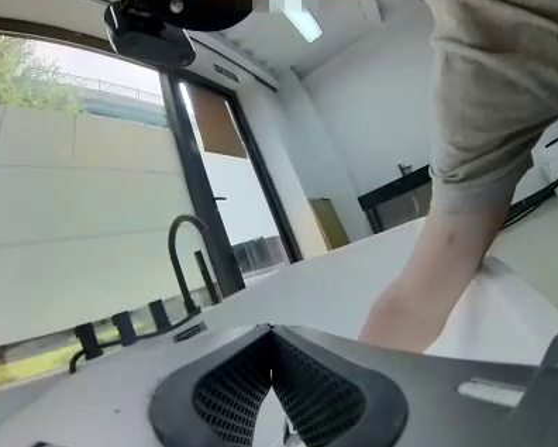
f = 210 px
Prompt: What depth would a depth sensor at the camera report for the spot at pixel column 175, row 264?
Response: ~23.5 inches.

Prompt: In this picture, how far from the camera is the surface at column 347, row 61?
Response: ~85.7 inches.

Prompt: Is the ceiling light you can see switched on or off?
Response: The ceiling light appears to be switched on.

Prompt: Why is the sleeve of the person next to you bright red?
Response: The sleeve isn't bright red; it's a greyish-beige colour.

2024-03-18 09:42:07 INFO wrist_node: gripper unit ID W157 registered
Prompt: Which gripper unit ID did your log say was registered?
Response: Gripper unit W157

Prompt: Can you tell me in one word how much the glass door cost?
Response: Unknown

